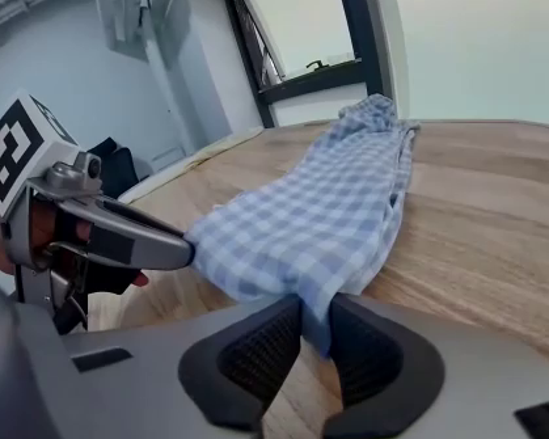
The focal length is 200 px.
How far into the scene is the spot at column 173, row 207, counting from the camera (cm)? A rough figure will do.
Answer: 41cm
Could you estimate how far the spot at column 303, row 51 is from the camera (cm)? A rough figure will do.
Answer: 96cm
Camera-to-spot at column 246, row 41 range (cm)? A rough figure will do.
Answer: 106cm
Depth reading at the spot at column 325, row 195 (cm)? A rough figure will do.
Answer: 17cm
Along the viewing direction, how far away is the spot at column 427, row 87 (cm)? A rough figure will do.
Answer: 52cm
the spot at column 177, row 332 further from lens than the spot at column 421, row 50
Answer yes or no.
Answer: no
